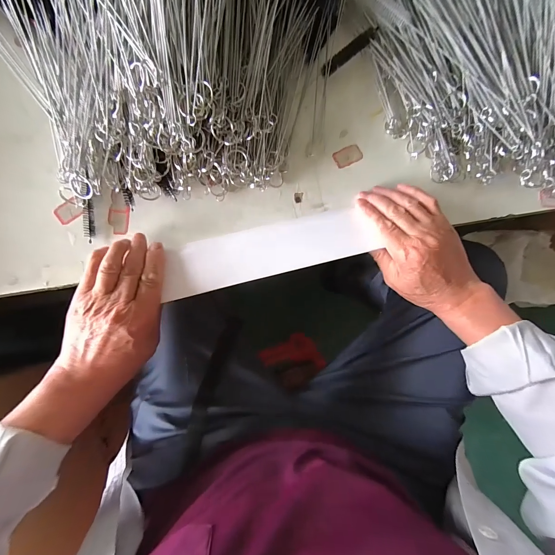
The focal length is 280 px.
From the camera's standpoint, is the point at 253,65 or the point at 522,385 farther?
the point at 253,65

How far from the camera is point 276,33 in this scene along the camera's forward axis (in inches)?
12.12

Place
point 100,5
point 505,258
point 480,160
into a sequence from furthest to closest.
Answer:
1. point 505,258
2. point 480,160
3. point 100,5

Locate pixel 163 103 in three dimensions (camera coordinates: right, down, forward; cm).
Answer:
(-10.9, -16.7, 26.9)

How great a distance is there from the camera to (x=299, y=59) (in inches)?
12.99

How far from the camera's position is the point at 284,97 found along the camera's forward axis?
1.067 ft

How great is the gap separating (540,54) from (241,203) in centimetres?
39.0

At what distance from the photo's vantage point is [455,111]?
0.336 meters

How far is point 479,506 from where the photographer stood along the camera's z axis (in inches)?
10.05

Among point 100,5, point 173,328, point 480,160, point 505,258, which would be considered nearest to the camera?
point 100,5

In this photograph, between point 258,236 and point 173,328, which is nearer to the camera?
point 258,236

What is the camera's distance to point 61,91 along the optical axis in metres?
0.292

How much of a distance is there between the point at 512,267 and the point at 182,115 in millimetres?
611

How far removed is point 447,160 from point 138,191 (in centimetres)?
36.5

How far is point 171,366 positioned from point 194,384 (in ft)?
0.151

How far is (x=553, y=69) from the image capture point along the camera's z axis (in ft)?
1.065

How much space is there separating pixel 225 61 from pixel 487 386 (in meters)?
0.440

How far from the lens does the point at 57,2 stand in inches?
11.31

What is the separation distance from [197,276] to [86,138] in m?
0.178

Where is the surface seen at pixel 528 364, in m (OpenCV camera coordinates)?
(0.236, 0.082, 0.263)

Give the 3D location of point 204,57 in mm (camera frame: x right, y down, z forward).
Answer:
(-71, -213, 271)

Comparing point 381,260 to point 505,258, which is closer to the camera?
point 381,260

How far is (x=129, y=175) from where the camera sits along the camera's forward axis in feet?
0.982
